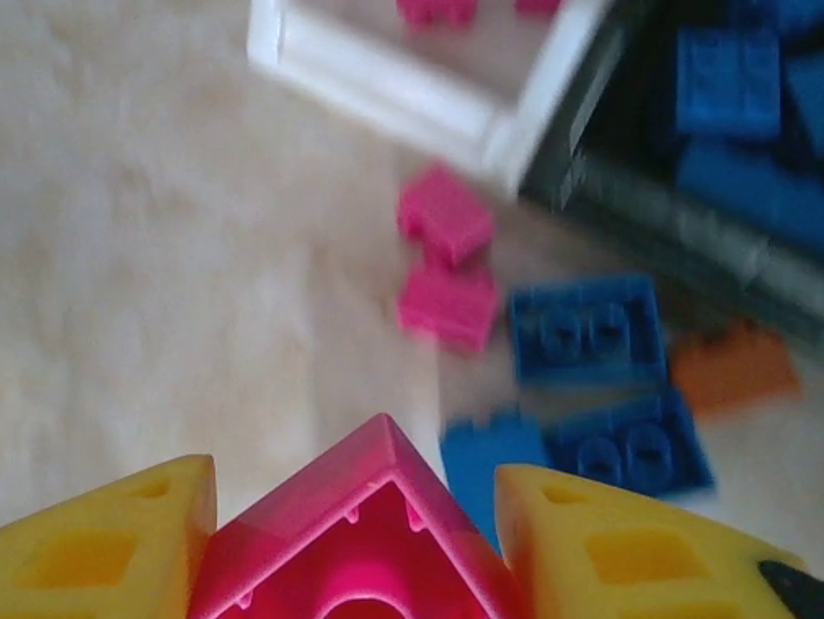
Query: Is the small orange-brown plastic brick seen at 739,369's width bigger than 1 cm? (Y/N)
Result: Y
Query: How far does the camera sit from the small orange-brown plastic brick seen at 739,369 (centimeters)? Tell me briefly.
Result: Close to 19.6 cm.
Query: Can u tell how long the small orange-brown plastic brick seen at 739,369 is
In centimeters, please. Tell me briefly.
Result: Maybe 3.4 cm.
